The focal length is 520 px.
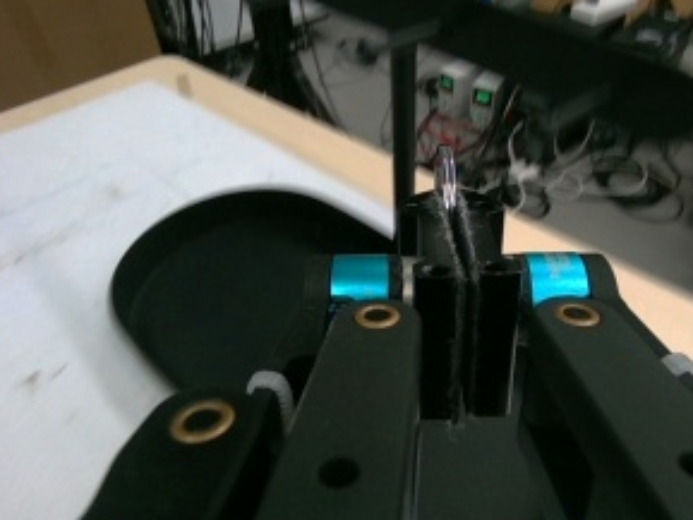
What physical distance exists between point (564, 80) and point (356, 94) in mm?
1919

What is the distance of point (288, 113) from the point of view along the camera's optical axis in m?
0.558

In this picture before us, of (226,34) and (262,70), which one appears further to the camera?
(226,34)

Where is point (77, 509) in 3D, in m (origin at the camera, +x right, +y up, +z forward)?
(-0.123, -0.116, 0.252)

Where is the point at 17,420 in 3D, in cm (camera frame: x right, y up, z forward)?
(-17.1, -8.5, 29.1)

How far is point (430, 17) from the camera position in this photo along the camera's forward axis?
0.195 m

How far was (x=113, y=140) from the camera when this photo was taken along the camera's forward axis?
1.667 ft

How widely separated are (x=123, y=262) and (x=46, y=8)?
5.424 feet

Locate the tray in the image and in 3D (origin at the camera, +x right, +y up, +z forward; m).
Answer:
[202,295], at (-0.091, -0.023, 0.344)

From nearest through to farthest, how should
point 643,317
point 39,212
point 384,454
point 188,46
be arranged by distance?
point 384,454 → point 643,317 → point 39,212 → point 188,46

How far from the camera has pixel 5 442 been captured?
0.282m

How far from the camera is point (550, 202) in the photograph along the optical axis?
1.386 m

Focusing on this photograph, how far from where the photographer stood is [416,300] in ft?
0.284

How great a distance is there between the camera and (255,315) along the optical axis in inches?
12.90

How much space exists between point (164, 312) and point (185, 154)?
193 mm

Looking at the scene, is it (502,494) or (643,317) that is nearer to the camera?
(502,494)

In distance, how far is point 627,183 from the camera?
1.433m

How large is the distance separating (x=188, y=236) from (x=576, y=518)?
0.344 meters
